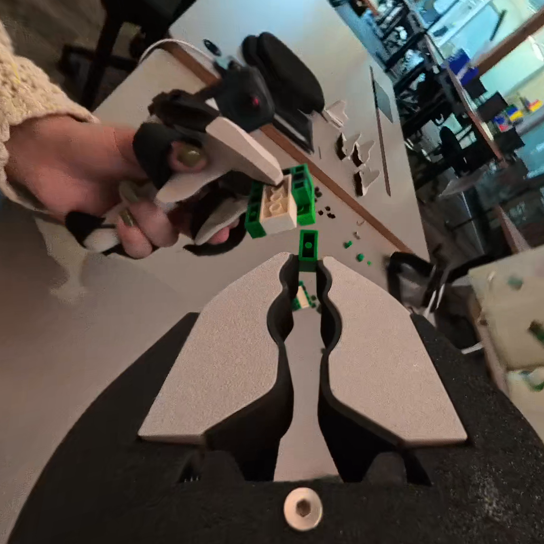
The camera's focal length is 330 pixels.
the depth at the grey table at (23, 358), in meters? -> 0.265 m.
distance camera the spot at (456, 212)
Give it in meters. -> 4.366 m.
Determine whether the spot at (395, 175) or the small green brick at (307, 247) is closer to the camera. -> The small green brick at (307, 247).
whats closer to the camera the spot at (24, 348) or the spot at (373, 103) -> The spot at (24, 348).
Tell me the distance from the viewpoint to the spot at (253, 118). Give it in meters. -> 0.291 m.
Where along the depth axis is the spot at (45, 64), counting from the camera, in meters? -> 1.265 m.
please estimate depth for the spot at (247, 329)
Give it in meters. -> 0.089 m.
